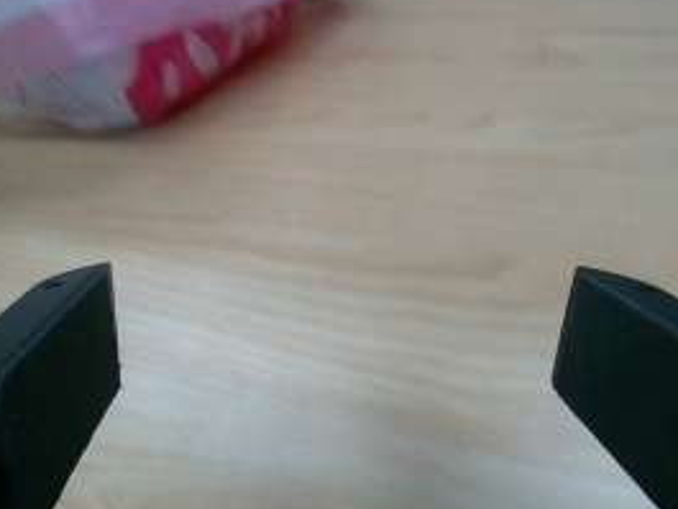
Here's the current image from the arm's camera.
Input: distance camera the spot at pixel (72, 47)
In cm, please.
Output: 23.9
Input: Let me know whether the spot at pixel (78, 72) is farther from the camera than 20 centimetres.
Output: yep
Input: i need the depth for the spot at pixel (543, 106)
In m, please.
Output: 0.301
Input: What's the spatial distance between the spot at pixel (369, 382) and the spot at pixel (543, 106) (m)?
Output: 0.185
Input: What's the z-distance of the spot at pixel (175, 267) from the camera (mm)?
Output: 240
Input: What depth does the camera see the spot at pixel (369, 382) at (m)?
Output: 0.197
